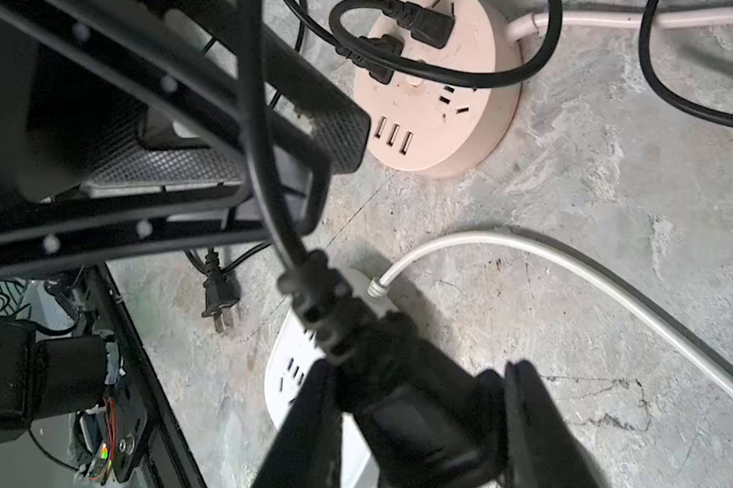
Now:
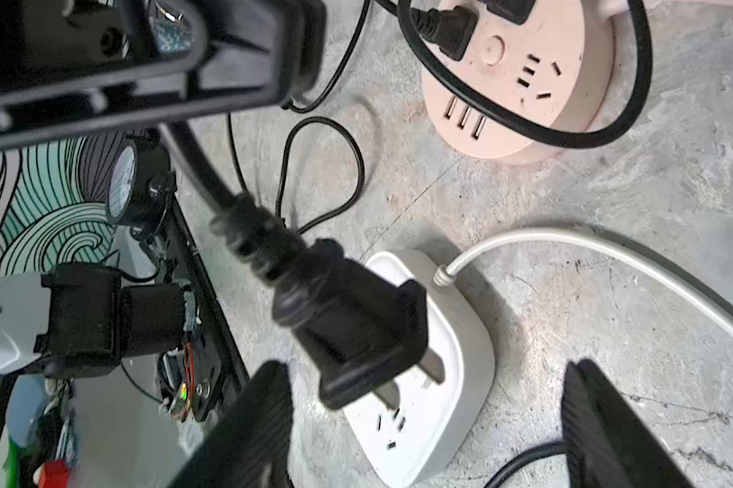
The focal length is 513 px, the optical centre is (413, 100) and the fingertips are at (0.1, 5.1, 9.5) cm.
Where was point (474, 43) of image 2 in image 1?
[401, 67]
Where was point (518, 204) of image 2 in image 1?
[444, 214]
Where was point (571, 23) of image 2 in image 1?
[484, 45]
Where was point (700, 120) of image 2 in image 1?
[593, 125]
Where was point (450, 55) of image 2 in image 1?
[379, 79]
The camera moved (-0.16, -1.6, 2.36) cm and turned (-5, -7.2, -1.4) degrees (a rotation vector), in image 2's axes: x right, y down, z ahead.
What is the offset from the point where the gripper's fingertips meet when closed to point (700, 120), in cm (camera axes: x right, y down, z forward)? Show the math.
Match in image 1: (593, 125)
Lens distortion: small
With the camera's turn undone = (593, 125) rotated by (5, 7.2, 1.4) degrees = (669, 86)
Disparity in y = 86 - 120 = -34 px
Pixels from centre = 86 - 100 = -14 px
Depth = (focal length * move down - pixels from centre * move ahead) / disparity = (513 * (-1.6) - (-14) * 2.36) / (-34) = (-820.8 - (-33.04)) / (-34) = -787.76 / (-34) = 23.2 cm
Right of the camera = (x - centre x) * depth / focal length = (700 - 413) * 23.2 / 513 = 13.0 cm
Down from the camera = (y - centre y) * depth / focal length = (120 - 100) * 23.2 / 513 = 0.9 cm
From the fingertips = (right, down, depth) - fingertips = (13.0, 0.9, 23.2) - (0.1, 5.1, 9.5) = (12.9, -4.2, 13.7) cm
Would the fingertips close on that exact spot? no
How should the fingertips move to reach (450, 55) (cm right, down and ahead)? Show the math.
Match in image 1: (379, 79)
Lens distortion: small, but non-square pixels can throw off triangulation
Depth ~ 28.8 cm
Right of the camera ~ 2.1 cm
Down from the camera ~ -2.3 cm
From the fingertips = (right, down, depth) - fingertips = (2.1, -2.3, 28.8) - (0.1, 5.1, 9.5) = (2.0, -7.4, 19.3) cm
Would the fingertips close on that exact spot? no
